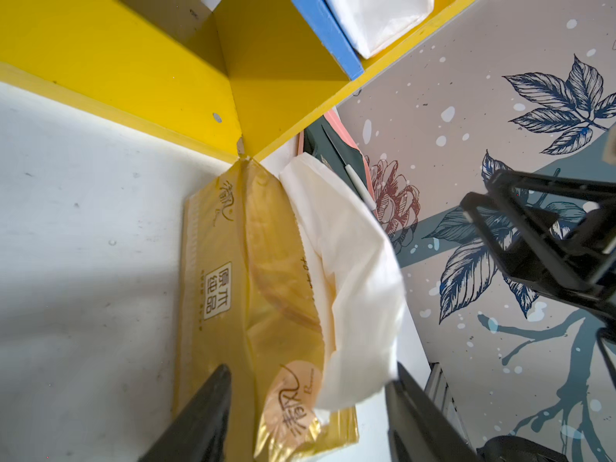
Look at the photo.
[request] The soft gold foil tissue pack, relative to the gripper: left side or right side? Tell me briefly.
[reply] Hmm, left.
